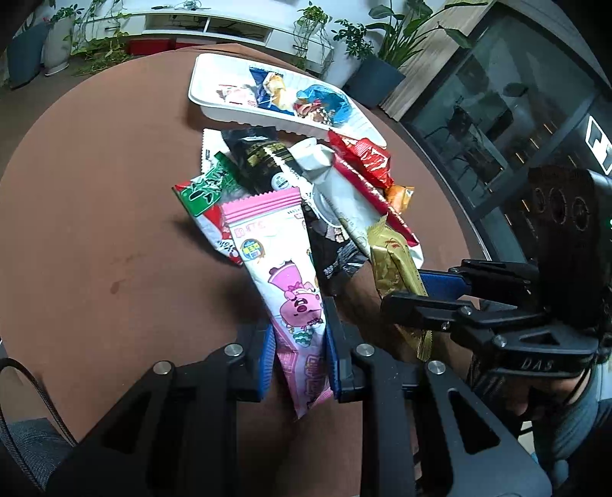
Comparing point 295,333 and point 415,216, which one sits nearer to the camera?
point 295,333

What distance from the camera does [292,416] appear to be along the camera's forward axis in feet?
0.408

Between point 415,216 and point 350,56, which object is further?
point 350,56

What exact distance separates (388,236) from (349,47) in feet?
7.514

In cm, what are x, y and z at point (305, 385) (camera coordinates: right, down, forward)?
(0.3, 6.9, 10.6)

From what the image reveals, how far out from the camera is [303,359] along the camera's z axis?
4.09 inches

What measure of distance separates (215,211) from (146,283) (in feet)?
0.221

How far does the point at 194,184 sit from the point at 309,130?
0.598 ft

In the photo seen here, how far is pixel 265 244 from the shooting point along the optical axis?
9.5cm

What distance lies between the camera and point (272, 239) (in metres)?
0.096

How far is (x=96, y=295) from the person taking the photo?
10.8 cm

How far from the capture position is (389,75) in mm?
1757

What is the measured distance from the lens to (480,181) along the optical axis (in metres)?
2.173

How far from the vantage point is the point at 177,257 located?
0.148 metres

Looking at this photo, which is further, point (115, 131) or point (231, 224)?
point (115, 131)

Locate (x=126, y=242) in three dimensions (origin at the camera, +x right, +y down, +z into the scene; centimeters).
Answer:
(-12.0, -0.4, 13.5)

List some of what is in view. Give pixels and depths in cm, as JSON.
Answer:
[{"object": "round brown table", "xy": [95, 229], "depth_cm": 12.7}, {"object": "pink cartoon snack packet", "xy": [283, 275], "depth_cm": 9.8}, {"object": "gold packet", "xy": [398, 275], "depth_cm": 13.6}]

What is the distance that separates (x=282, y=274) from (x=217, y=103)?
20.5cm
